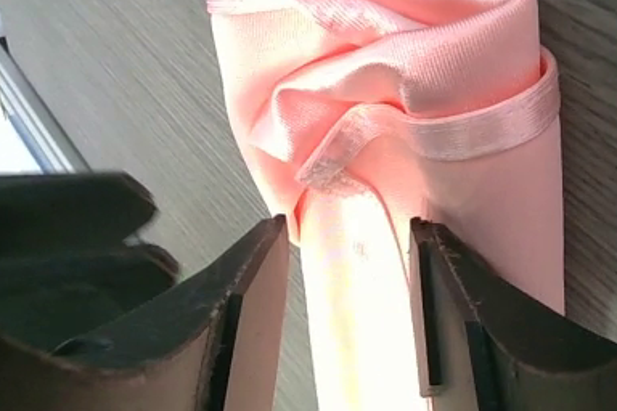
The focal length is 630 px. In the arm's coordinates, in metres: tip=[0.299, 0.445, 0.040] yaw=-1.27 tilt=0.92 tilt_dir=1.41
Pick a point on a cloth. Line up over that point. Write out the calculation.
Cloth: at (392, 95)
Spot straight below the gripper: (366, 225)
Offset right in the image ≈ 0.015 m
Offset up in the image ≈ 0.040 m
Image right, in the arm's axes = (cos(yaw), sin(yaw)) = (cos(-1.27), sin(-1.27)) = (0.296, -0.955)
Image up, in the arm's axes = (-sin(yaw), cos(yaw)) = (0.955, 0.296)
Move = offset right × image right + offset up × image up = 0.015 × (0.296, -0.955) + 0.040 × (0.955, 0.296) = (0.043, -0.002) m
New position = tip + move = (0.299, 0.445) + (0.043, -0.002) = (0.342, 0.443) m
Length of the move = √(0.043² + (-0.002)²) = 0.043 m
Already lined up (within 0.02 m)? 0.043 ≥ 0.02, so no
